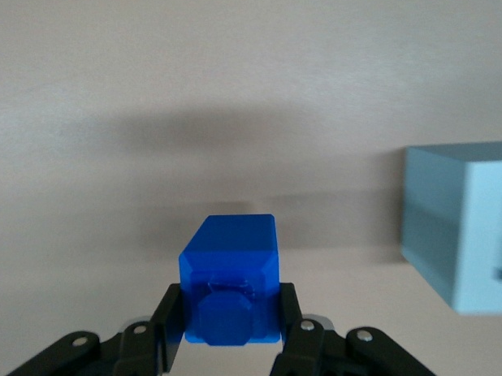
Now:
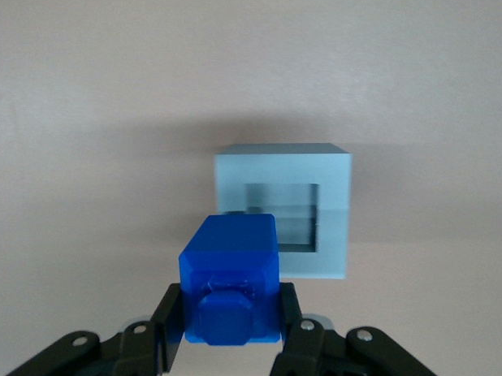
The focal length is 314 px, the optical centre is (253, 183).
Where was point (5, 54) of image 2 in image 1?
[132, 50]
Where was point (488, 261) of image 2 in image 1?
out of view
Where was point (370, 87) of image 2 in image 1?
out of view
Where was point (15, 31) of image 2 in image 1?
[146, 21]
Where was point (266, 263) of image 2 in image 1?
moved
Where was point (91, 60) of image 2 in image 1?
[241, 53]
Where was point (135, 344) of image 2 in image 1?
on the gripper
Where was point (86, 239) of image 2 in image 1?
hidden
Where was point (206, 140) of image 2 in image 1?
[379, 145]
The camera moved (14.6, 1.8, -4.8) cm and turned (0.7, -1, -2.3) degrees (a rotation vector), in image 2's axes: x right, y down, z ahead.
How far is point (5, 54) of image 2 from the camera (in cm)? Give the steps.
Match in image 1: (132, 50)
Lens distortion: small
Corrected for the turn = (132, 50) rotated by (-0.7, 1, 2.3) degrees = (144, 51)
Parallax in x = 144 - 5 = 139 px
Pixels from centre = 144 - 253 = -109 px
Depth = (focal length * move right - pixels from centre * move ahead) / parallax = (314 * 14.6 - (-109) * (-4.8)) / 139 = (4584.4 - 523.2) / 139 = 4061.2 / 139 = 29.2 cm
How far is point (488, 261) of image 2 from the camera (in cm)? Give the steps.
Match in image 1: out of view, so can't triangulate
Depth ≈ 29.3 cm
